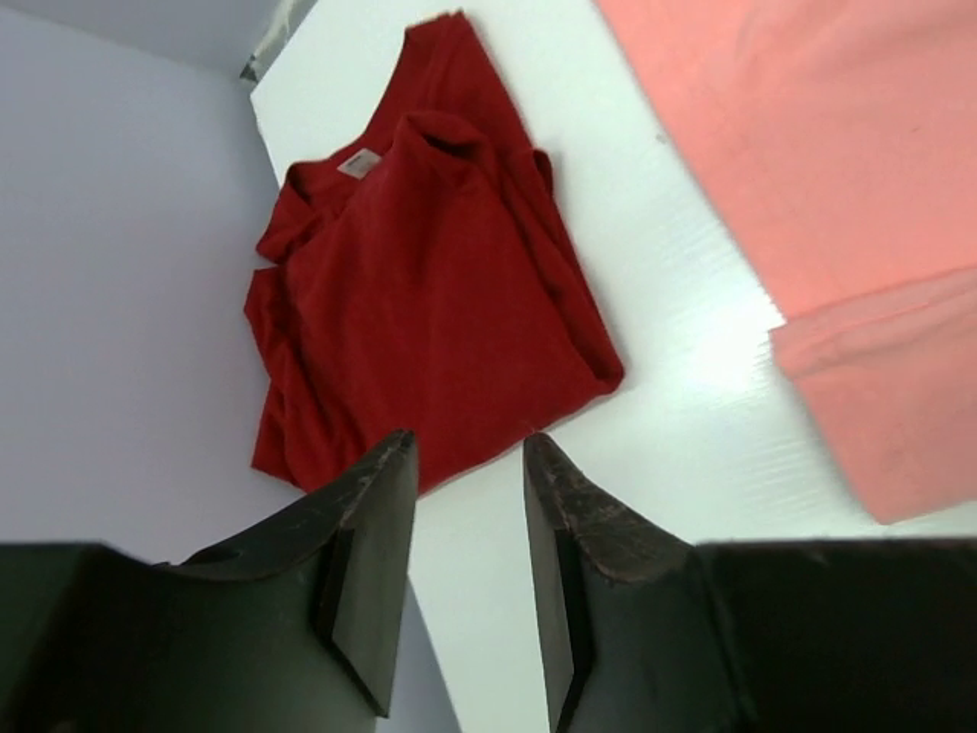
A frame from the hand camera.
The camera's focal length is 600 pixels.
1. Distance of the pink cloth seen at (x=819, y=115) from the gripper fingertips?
204mm
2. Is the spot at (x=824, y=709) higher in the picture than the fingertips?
no
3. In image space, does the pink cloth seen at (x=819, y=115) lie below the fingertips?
no
